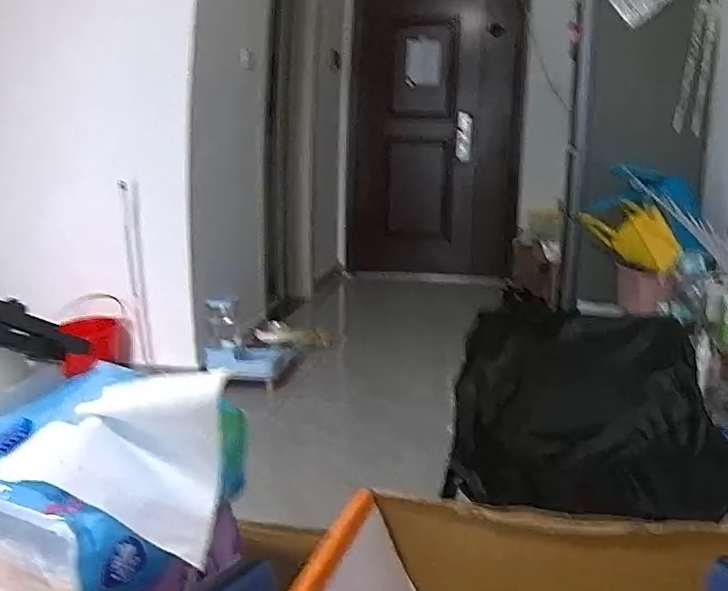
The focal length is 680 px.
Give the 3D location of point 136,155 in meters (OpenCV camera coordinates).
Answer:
(-0.887, -0.550, 2.495)

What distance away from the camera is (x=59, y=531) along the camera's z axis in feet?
0.701

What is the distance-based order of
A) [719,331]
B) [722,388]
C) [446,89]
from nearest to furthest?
[719,331]
[722,388]
[446,89]

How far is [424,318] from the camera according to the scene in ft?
11.914

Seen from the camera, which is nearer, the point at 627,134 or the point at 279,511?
the point at 279,511

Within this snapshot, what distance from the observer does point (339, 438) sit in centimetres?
224.4

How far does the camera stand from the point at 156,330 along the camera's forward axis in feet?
8.669

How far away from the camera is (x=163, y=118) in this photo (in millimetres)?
2449

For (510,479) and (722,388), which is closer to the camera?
(510,479)

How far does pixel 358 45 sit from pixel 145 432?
4450mm

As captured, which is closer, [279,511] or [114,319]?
[279,511]

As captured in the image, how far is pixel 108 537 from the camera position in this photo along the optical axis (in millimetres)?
228

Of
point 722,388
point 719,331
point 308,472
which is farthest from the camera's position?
point 308,472

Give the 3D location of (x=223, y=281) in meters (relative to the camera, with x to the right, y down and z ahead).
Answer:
(-0.607, -0.070, 2.901)

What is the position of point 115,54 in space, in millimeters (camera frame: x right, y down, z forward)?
(-993, -952, 2422)

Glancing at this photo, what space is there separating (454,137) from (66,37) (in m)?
2.652

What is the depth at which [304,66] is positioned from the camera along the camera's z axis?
3799mm

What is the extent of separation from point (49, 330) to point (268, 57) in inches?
123.95

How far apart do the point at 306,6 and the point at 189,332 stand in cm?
215.1

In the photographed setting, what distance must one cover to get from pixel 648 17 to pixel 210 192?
1.887m

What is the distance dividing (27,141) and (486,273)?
3.007 meters

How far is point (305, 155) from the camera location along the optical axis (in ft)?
12.619

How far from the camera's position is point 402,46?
4.323m
